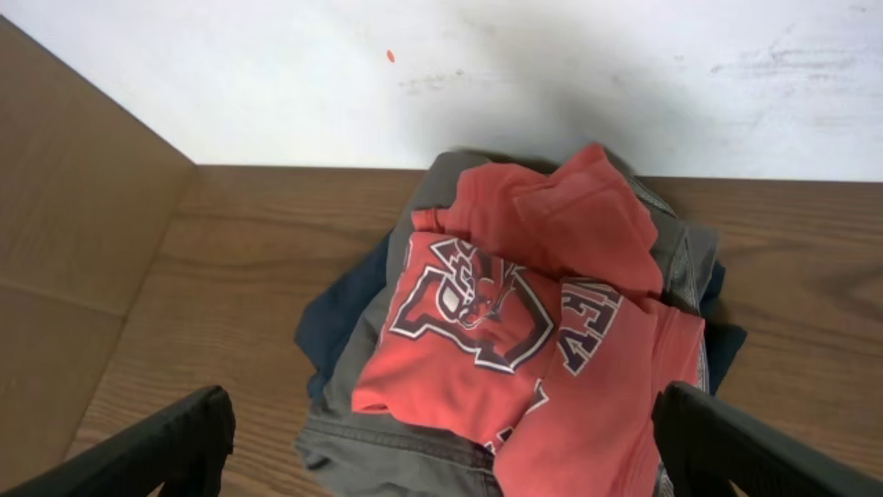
the red T-shirt at <529, 356> side-to-side offset from the fingertips ... right: 0.049 m
the red T-shirt at <529, 356> forward distance from tips along the approach axis ... 0.138 m
